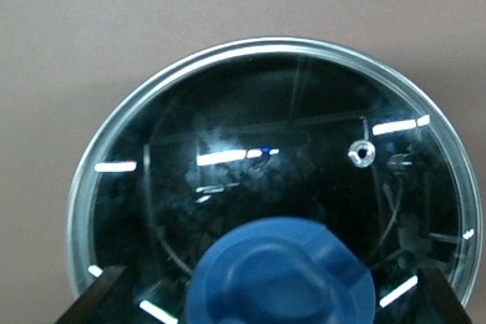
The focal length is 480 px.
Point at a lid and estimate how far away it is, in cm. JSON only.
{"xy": [268, 127], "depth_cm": 19.6}
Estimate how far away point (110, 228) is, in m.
0.199
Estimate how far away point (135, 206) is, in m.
0.199
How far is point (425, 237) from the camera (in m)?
0.199
